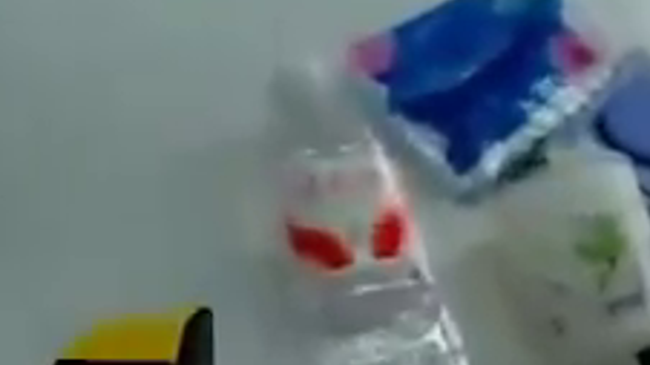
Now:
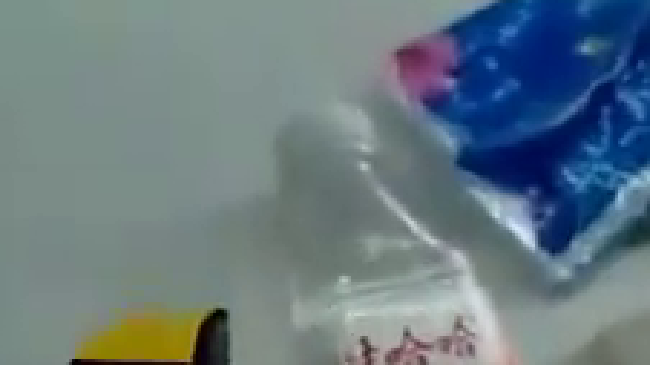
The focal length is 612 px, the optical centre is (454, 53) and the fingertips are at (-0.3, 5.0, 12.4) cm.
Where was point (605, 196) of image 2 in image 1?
[500, 138]
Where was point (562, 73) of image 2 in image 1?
[464, 52]
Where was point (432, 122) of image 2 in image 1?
[373, 84]
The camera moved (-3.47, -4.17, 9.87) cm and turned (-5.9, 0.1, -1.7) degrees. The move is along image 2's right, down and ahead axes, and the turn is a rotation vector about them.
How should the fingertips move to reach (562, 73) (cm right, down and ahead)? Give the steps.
Match in image 1: (464, 52)
Lens distortion: small
With the camera's turn undone = (464, 52) rotated by (5.9, -0.1, 1.7) degrees = (464, -11)
Parallax in x = 464 - 562 = -98 px
Pixels from centre = 464 - 454 = 10 px
Depth = (focal length * move right - pixels from centre * move ahead) / parallax = (612 * (-3.47) - 10 * 9.87) / (-98) = (-2123.64 - 98.7) / (-98) = -2222.34 / (-98) = 22.7 cm
Right of the camera = (x - centre x) * depth / focal length = (562 - 454) * 22.7 / 612 = 4.0 cm
Down from the camera = (y - centre y) * depth / focal length = (73 - 53) * 22.7 / 612 = 0.7 cm
From the fingertips = (right, down, depth) - fingertips = (4.0, 0.7, 22.7) - (-0.3, 5.0, 12.4) = (4.3, -4.3, 10.3) cm
Between the fingers? no
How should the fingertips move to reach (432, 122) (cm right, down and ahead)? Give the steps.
Match in image 1: (373, 84)
Lens distortion: small
With the camera's turn undone = (373, 84) rotated by (5.9, -0.1, 1.7) degrees = (372, 18)
Parallax in y = 18 - 122 = -104 px
Pixels from centre = 18 - 53 = -35 px
Depth = (focal length * move down - pixels from centre * move ahead) / parallax = (612 * (-4.17) - (-35) * 9.87) / (-104) = (-2552.04 - (-345.45)) / (-104) = -2206.59 / (-104) = 21.2 cm
Right of the camera = (x - centre x) * depth / focal length = (432 - 454) * 21.2 / 612 = -0.8 cm
Down from the camera = (y - centre y) * depth / focal length = (122 - 53) * 21.2 / 612 = 2.4 cm
From the fingertips = (right, down, depth) - fingertips = (-0.8, 2.4, 21.2) - (-0.3, 5.0, 12.4) = (-0.5, -2.6, 8.8) cm
Between the fingers? no
